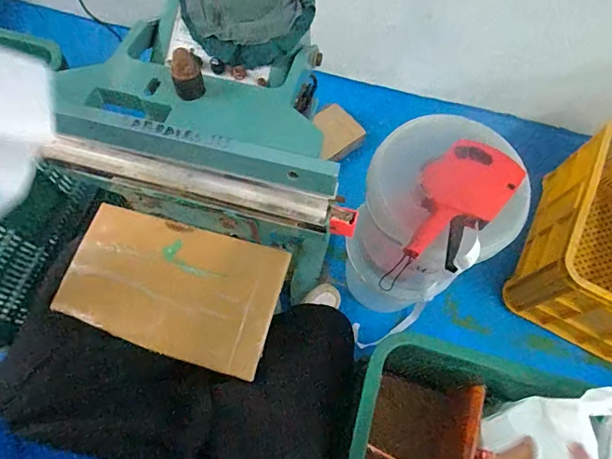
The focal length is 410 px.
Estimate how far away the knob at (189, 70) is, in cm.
42.3
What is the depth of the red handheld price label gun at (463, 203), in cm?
63.1
